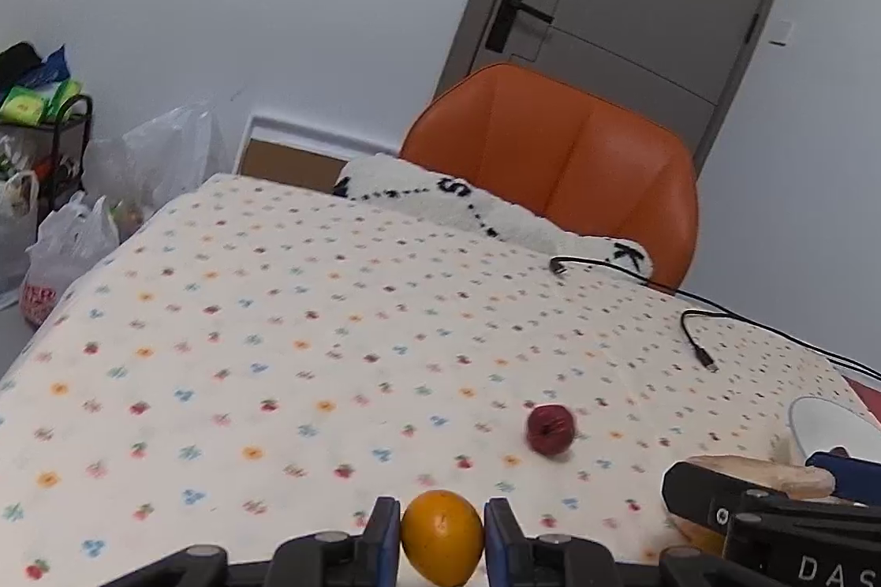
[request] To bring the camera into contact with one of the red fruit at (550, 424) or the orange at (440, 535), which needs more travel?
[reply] the red fruit
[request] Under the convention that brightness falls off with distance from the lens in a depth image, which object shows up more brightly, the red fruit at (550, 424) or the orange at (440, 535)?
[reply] the orange
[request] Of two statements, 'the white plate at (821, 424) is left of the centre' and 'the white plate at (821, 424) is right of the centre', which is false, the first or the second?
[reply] the first
